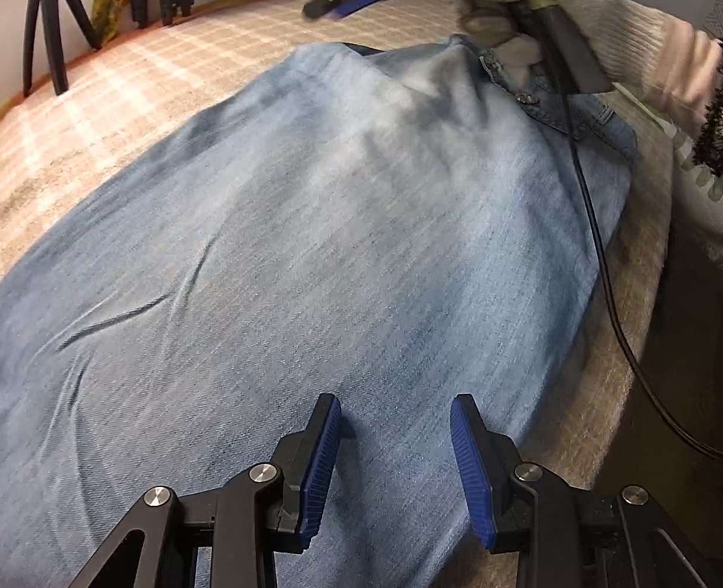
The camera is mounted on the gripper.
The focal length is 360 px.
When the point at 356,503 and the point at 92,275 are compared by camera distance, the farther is the point at 92,275.
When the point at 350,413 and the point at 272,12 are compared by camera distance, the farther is the point at 272,12.
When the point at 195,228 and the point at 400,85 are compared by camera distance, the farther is the point at 400,85.
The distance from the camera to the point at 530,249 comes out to 17.2 cm.
